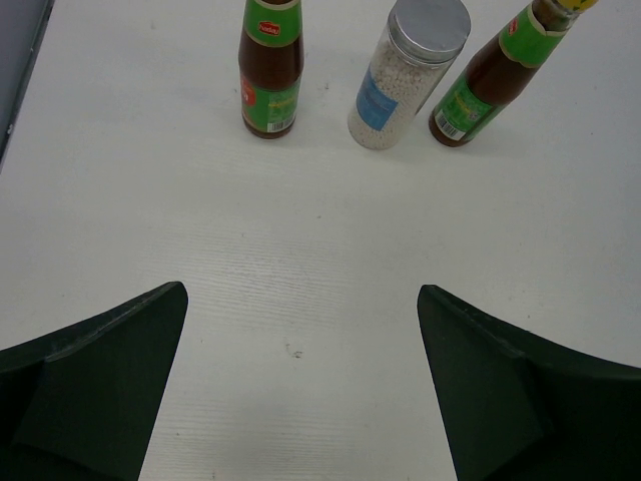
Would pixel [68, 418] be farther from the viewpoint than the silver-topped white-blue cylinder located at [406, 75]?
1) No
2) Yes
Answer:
1
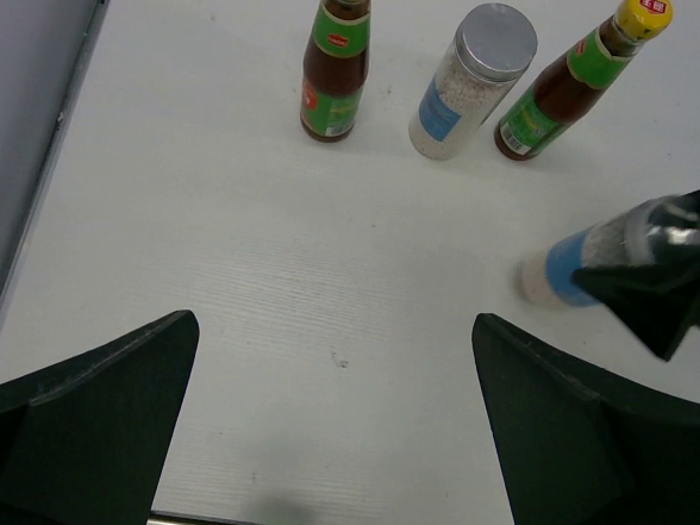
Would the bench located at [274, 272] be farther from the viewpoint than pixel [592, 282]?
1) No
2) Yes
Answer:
2
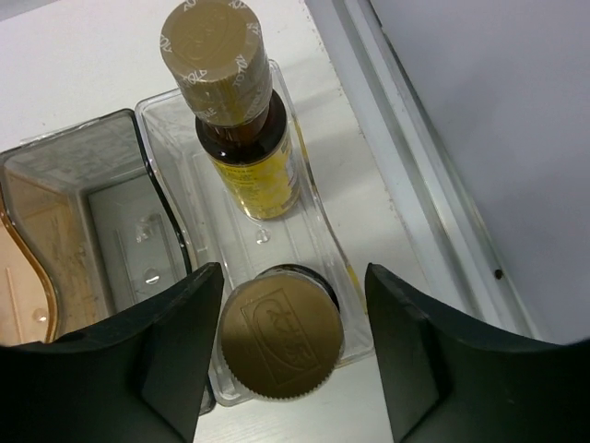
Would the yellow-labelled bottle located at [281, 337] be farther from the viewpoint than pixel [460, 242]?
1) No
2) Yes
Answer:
1
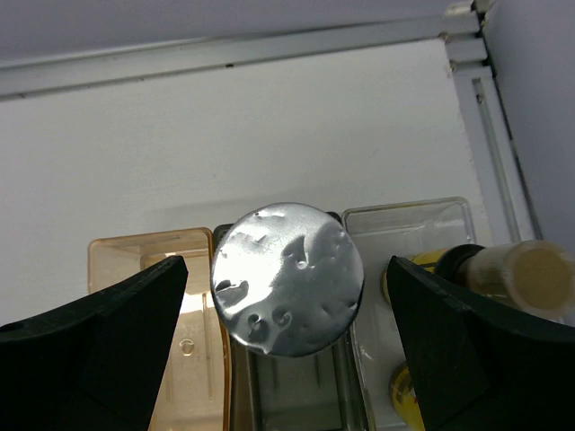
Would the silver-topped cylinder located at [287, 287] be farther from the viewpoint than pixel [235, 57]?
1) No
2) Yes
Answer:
1
